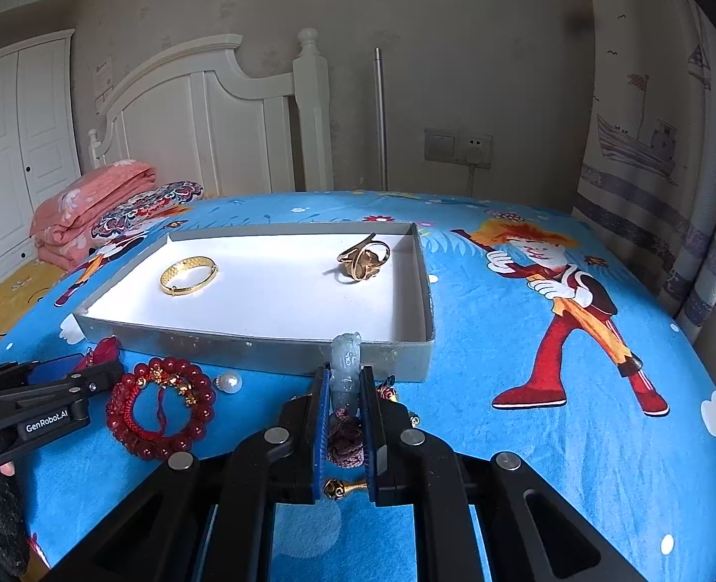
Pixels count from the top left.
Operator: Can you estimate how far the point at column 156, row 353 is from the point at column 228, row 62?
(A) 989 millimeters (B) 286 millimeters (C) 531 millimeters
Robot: A
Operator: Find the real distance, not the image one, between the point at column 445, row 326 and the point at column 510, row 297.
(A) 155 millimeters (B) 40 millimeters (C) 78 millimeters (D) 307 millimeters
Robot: C
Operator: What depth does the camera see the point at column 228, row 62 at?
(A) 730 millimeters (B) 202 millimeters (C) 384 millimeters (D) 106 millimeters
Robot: A
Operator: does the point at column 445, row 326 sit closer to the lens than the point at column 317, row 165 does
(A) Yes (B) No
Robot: A
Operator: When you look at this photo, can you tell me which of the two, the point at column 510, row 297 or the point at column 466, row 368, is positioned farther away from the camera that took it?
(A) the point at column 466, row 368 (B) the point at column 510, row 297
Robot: B
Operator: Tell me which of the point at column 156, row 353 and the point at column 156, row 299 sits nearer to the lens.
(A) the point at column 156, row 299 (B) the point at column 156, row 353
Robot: B
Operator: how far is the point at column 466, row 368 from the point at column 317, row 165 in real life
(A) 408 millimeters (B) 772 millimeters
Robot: B
